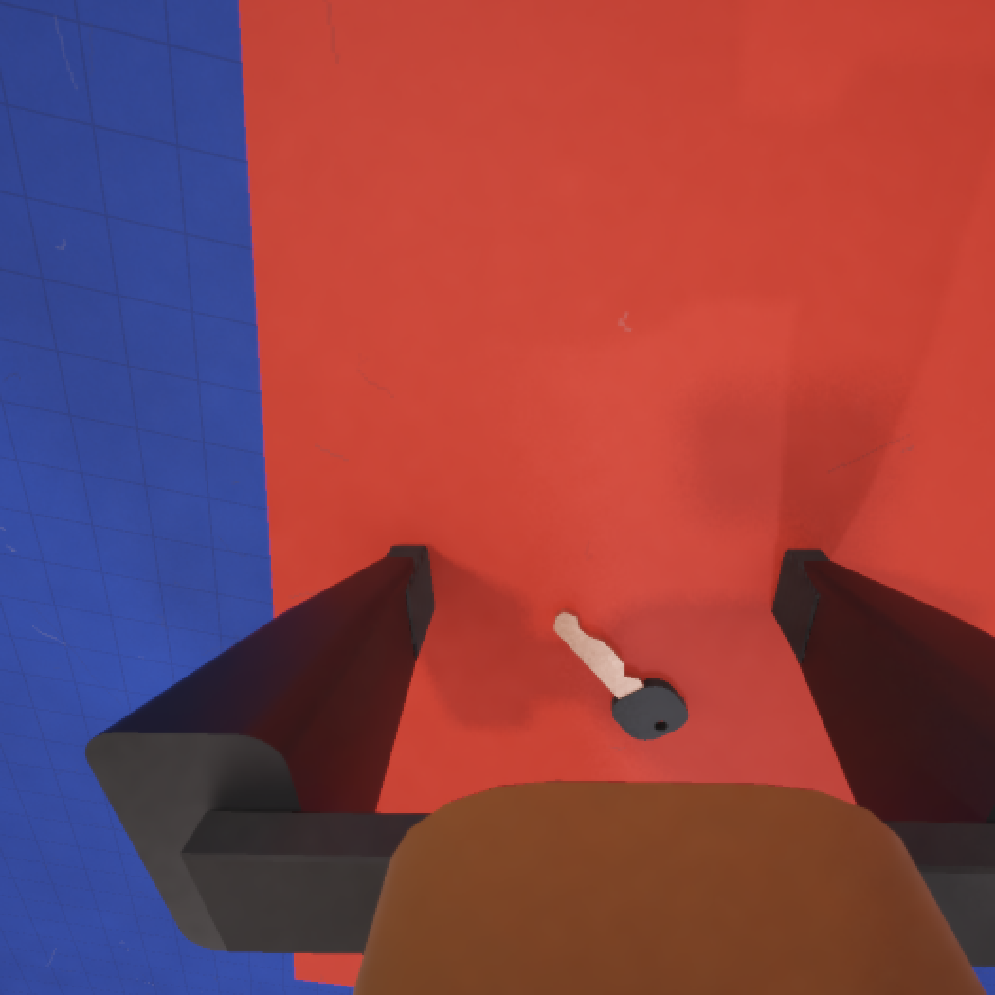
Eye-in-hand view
(1) Compute the x-y correction (end-effector frame, no approach) needed to point the gripper at the key.
Solution: Right 0.9 centimetres and down 3.7 centimetres
(2) What translation, sideways and vertical only, points the jaws at pixel <97, 903>?
Solution: Left 19.1 centimetres and down 15.9 centimetres
(3) What is the projected distance from the fingertips to pixel <141, 880> along the approach direction?
Solution: Roughly 0.6 centimetres
(4) What lateral correction lines the TCP up with pixel <2, 988>?
Solution: Left 26.5 centimetres
